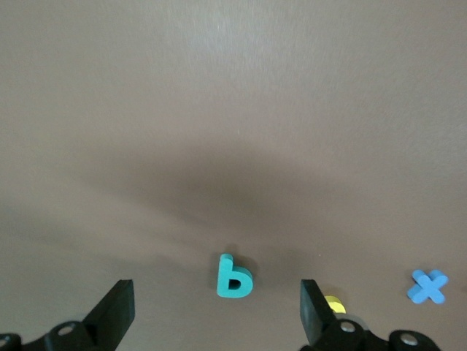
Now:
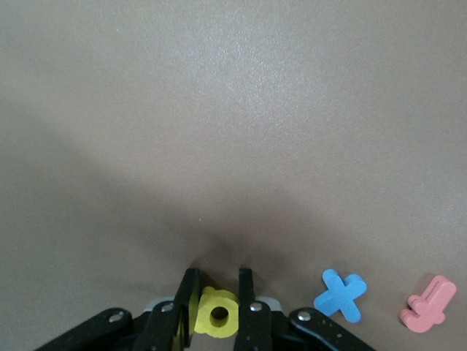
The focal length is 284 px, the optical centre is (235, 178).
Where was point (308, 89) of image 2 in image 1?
[391, 146]
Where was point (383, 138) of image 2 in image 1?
[452, 171]
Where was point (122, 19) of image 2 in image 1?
[238, 120]
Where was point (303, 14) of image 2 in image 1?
[383, 89]
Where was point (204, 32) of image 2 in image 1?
[306, 118]
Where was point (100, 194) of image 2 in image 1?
[240, 251]
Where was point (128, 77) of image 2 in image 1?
[250, 164]
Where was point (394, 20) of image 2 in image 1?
[457, 79]
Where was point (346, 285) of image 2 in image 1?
[432, 280]
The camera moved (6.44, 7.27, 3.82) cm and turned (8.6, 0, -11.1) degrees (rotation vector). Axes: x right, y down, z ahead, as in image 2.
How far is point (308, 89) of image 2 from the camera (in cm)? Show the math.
In image 1: (391, 146)
Lens distortion: small
With the camera's turn undone = (391, 146) rotated by (-8.6, 0, 11.1) degrees = (390, 219)
Shift in y = 219 - 89 = 130 px
Pixels from centre = 219 - 178 = 41 px
Depth = (focal length * move down - pixels from centre * move ahead) / shift = (284 * 7.27 - 41 * 3.82) / 130 = (2064.68 - 156.62) / 130 = 1908.06 / 130 = 14.7 cm
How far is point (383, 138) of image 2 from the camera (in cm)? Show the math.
In image 1: (452, 171)
Lens distortion: small
With the camera's turn undone = (452, 171) rotated by (-8.6, 0, 11.1) degrees = (449, 256)
Shift in y = 256 - 138 = 118 px
Pixels from centre = 256 - 178 = 78 px
Depth = (focal length * move down - pixels from centre * move ahead) / shift = (284 * 7.27 - 78 * 3.82) / 118 = (2064.68 - 297.96) / 118 = 1766.72 / 118 = 15.0 cm
